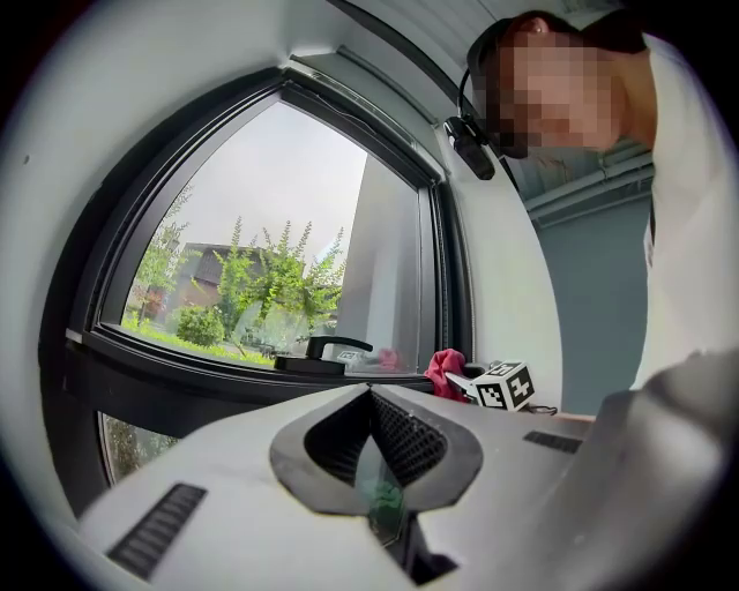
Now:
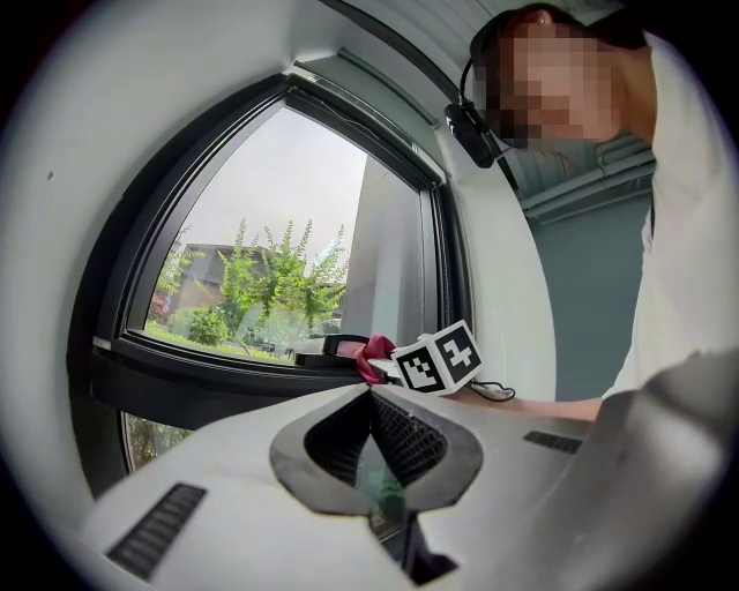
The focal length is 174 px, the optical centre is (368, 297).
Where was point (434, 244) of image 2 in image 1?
[433, 243]
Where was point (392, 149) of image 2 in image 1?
[391, 146]
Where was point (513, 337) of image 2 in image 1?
[516, 341]
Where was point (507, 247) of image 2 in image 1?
[509, 246]
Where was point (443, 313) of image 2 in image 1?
[442, 314]
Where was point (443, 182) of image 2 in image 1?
[443, 180]
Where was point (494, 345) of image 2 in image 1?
[496, 347]
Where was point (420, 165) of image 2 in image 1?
[420, 162]
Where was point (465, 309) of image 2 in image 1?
[465, 311]
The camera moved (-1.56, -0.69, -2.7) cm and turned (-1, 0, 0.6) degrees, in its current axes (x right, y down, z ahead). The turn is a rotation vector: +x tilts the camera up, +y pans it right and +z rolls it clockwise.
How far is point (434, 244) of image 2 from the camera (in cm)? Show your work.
Same point in image 1: (433, 243)
Lens distortion: small
Without the rotation = (433, 243) rotated by (1, 0, -0.6) degrees = (433, 239)
Disparity in y = 239 - 244 = -5 px, too small to triangulate
Depth ≈ 58.2 cm
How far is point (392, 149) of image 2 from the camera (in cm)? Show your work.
Same point in image 1: (391, 146)
Lens distortion: too large to triangulate
Depth ≈ 51.8 cm
